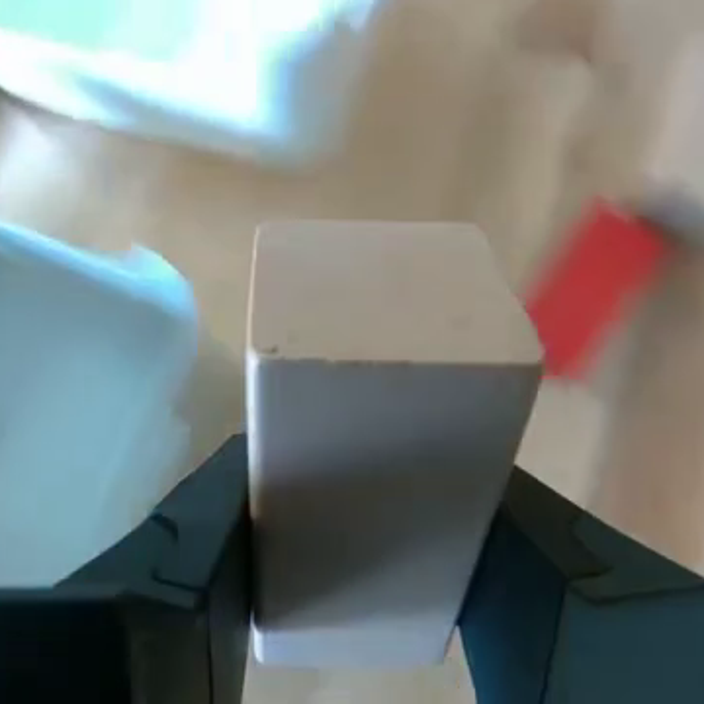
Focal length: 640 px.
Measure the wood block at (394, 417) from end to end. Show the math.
Physical size ≈ 6.3 cm
Edge pixels: (394, 223), (394, 665)
Size in the image = 665 - 223 = 442 px
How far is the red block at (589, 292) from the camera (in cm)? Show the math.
Physical size ≈ 3.0 cm
Edge pixels: (550, 266), (621, 315)
Size in the image = √((621 - 550)² + (315 - 266)²) = 86 px
Depth = focal length · physical size / size in the image = 640 · 3.0 / 86 = 22.3 cm
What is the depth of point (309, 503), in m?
0.07
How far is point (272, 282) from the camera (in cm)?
7.3
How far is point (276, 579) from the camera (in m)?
0.08
